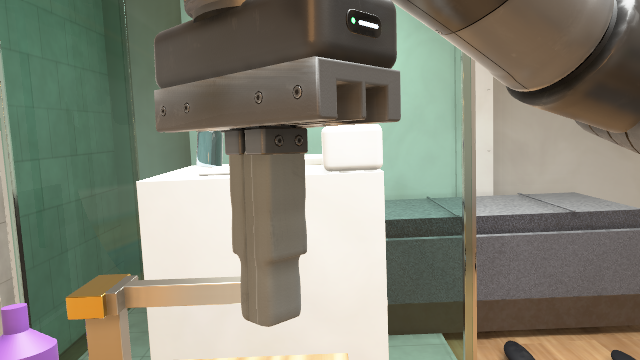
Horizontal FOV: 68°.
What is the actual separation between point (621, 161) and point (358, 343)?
3.02m

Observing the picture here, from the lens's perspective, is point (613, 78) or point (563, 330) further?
point (563, 330)

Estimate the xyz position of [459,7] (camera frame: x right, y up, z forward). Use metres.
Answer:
(0.067, 0.083, 0.230)

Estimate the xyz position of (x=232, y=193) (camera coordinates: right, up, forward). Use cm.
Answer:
(-3.9, -0.6, 21.0)

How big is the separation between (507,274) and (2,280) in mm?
2364

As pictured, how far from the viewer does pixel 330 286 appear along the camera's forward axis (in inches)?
52.79

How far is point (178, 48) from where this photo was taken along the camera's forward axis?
209 millimetres

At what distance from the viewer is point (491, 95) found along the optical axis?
3116 mm

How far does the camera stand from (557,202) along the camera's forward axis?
9.128ft

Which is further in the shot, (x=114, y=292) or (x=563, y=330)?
(x=563, y=330)

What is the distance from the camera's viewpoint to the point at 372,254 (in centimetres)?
133.2

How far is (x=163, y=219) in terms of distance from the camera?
4.325 ft

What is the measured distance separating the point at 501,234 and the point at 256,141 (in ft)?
8.20

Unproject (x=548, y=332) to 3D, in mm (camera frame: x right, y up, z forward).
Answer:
(1234, -824, 2576)

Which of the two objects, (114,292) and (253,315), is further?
(114,292)

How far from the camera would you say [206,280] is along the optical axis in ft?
2.26

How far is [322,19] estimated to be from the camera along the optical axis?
15.3 centimetres

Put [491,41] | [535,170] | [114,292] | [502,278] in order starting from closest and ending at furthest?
[491,41], [114,292], [502,278], [535,170]

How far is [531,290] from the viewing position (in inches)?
97.72

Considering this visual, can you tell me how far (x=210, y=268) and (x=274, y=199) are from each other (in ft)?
3.93

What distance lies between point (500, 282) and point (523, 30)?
2.47 m

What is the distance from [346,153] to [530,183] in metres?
2.60

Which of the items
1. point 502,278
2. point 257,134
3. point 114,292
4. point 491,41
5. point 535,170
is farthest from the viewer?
point 535,170
